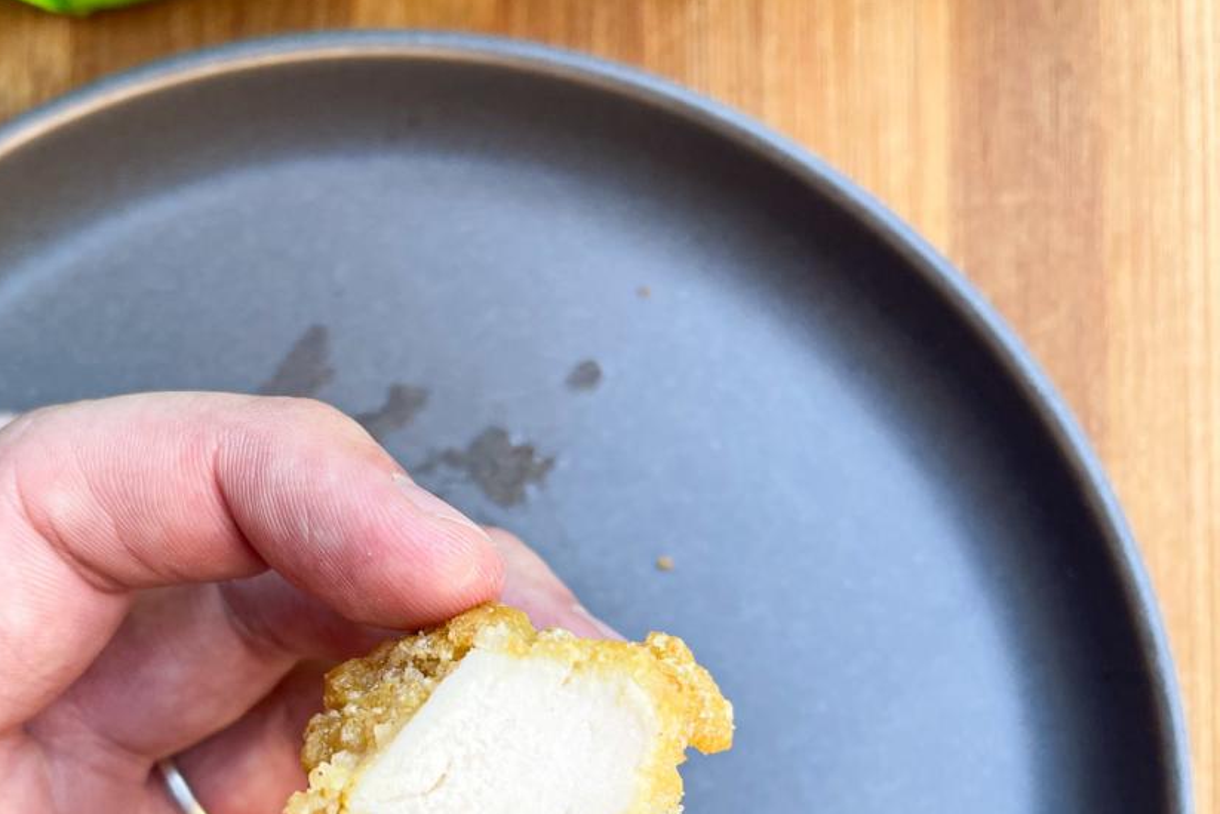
Looking through the camera, point (1039, 252) is about ten inches away.
Looking through the camera, the halved chicken nugget @ (509, 756) is about eight inches away.
Looking through the camera, point (593, 20) is about ten inches away.
Looking through the camera, point (658, 303) is about ten inches away.
Looking through the camera, point (80, 780) is about nine inches away.
The Euclidean distance from the halved chicken nugget @ (509, 756) to point (658, 303) measures three inches.
